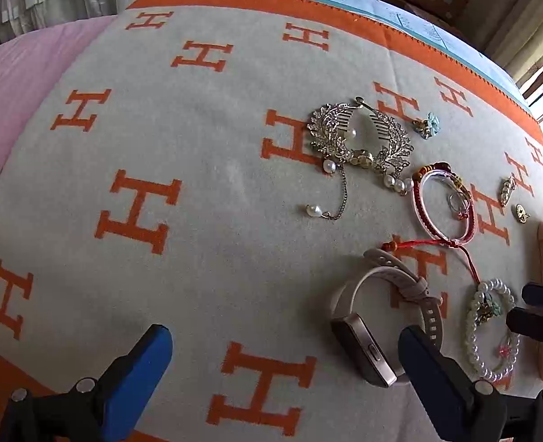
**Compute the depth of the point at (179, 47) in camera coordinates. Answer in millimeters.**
It's roughly 204 mm from the lens.

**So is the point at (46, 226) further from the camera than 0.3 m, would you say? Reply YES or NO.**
NO.

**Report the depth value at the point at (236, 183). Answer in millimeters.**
157 mm, roughly.

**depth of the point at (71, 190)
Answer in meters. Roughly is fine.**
It's roughly 0.14 m from the lens.

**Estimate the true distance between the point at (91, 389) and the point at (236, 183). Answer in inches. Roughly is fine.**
~5 in

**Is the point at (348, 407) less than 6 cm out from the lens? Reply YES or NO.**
NO.

